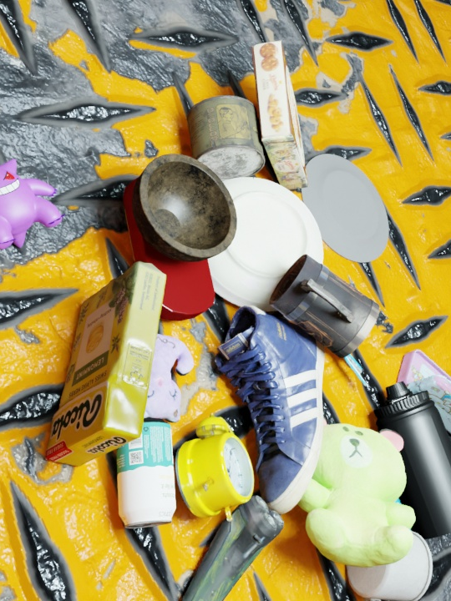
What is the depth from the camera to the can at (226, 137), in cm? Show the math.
Edge pixels: (226, 95), (226, 179)
Real size across the view ≈ 10.6 cm
Size in the image = 179 - 95 = 84 px
Focal length ≈ 770 px
Distance = focal length * real size / size in the image = 770 * 10.6 / 84 = 97.2 cm
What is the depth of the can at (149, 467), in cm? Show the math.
Edge pixels: (144, 422), (150, 525)
Real size across the view ≈ 10.3 cm
Size in the image = sqrt((150 - 144)^2 + (525 - 422)^2) = 103 px
Distance = focal length * real size / size in the image = 770 * 10.3 / 103 = 77.0 cm
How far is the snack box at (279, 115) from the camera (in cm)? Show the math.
Edge pixels: (269, 41), (291, 190)
Real size across the view ≈ 20.2 cm
Size in the image = sqrt((291 - 269)^2 + (190 - 41)^2) = 151 px
Distance = focal length * real size / size in the image = 770 * 20.2 / 151 = 103.0 cm
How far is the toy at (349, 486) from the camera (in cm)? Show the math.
Edge pixels: (354, 425), (354, 566)
Real size across the view ≈ 16.4 cm
Size in the image = 566 - 425 = 141 px
Distance = focal length * real size / size in the image = 770 * 16.4 / 141 = 89.6 cm
